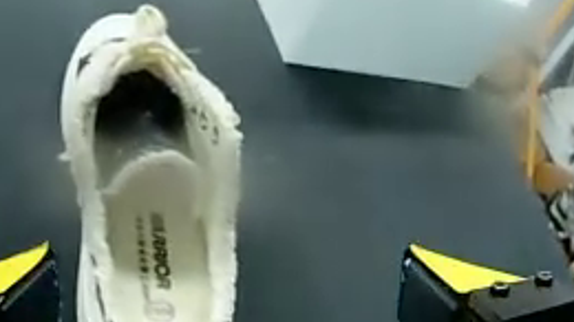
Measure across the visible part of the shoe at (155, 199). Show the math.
Real span: about 7.8 cm
Endpoints: (79, 206), (238, 193)
Apparent span = sqrt((238 - 79)^2 + (206 - 193)^2) = 160 px
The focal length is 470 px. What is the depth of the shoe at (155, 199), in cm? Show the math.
Distance = focal length * real span / apparent span = 470 * 7.8 / 160 = 22.9 cm
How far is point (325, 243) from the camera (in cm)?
32.4
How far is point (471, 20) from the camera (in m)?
0.47
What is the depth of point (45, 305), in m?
0.10
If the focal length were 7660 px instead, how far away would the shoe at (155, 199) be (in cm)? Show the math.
Distance = focal length * real span / apparent span = 7660 * 7.8 / 160 = 373.4 cm
